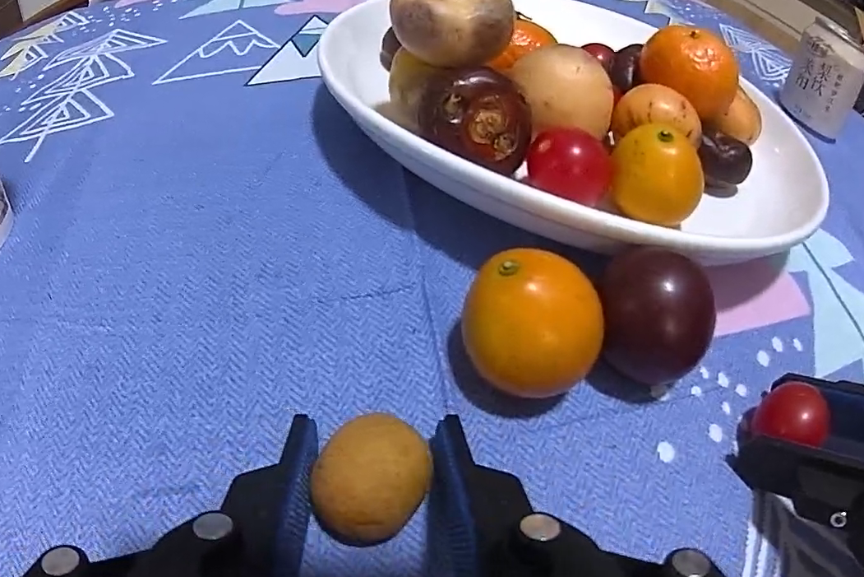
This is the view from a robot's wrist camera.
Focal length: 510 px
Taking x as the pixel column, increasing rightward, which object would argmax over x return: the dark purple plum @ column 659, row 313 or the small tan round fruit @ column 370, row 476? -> The dark purple plum.
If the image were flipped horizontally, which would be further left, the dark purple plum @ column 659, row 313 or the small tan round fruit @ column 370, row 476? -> The dark purple plum.
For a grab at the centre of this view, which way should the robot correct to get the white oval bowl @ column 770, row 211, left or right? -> Right.
